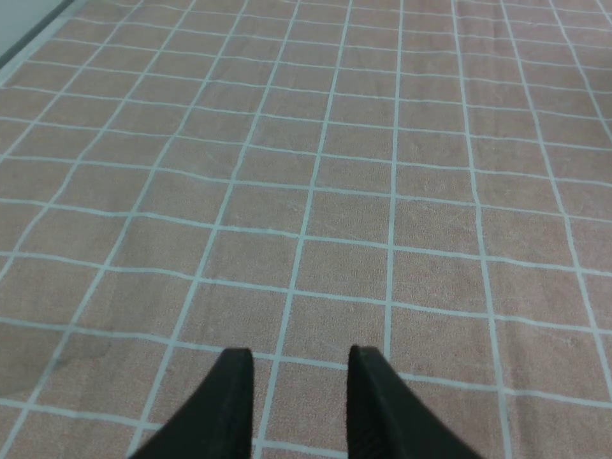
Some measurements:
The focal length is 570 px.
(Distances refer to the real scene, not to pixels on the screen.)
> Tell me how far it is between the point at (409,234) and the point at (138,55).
~27.8 centimetres
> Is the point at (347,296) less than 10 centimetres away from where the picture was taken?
No
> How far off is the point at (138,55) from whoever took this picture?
~46.3 centimetres
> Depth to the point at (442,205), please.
~34.4 centimetres
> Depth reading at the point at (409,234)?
~32.4 centimetres
